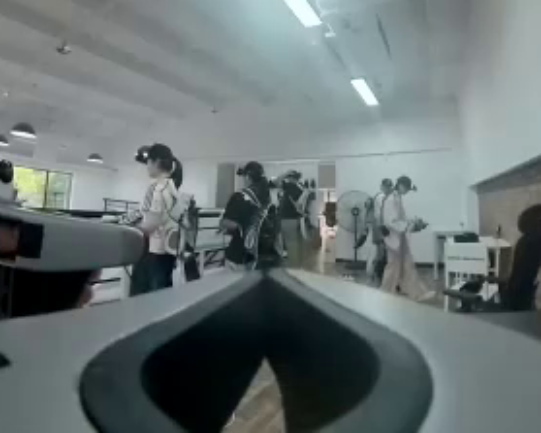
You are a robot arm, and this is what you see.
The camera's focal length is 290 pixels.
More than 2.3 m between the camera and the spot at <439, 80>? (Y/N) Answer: Y
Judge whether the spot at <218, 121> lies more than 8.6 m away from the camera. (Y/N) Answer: N
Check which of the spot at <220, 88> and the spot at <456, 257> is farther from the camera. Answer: The spot at <220, 88> is deeper.
